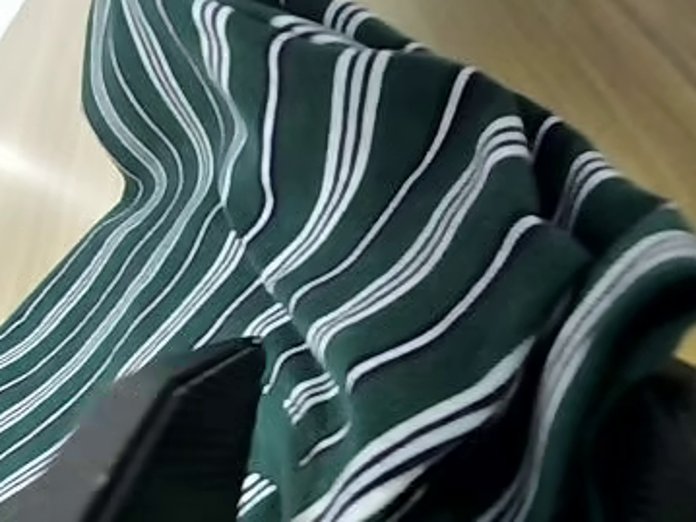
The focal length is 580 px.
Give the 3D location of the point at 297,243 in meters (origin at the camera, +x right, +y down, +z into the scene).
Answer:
(-0.011, -0.004, 0.130)

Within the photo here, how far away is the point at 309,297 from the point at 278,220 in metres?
0.025

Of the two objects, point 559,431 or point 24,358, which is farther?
point 24,358

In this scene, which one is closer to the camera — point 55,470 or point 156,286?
point 55,470

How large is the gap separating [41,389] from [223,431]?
0.208 meters

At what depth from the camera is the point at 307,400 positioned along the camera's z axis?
0.407ft

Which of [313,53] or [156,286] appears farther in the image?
[156,286]

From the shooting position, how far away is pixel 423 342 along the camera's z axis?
89 mm

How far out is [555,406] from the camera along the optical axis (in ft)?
0.233

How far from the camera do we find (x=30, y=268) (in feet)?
1.109

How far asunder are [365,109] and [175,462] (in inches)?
3.06

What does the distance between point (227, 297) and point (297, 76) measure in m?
0.078

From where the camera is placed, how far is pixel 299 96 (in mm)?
130

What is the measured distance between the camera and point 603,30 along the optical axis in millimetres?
127

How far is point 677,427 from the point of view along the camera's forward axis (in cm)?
6.1

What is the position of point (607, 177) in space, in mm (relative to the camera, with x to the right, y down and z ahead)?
(44, -14, 96)

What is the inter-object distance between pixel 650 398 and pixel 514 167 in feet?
0.153

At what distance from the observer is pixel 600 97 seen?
119mm

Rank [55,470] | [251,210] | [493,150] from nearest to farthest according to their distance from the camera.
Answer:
[55,470]
[493,150]
[251,210]

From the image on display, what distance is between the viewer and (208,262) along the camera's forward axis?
0.199 m

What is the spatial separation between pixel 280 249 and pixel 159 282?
0.329 ft

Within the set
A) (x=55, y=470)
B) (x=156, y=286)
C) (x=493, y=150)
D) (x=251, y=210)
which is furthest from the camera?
(x=156, y=286)

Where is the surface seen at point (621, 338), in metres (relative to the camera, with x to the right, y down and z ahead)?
(0.034, 0.010, 0.070)
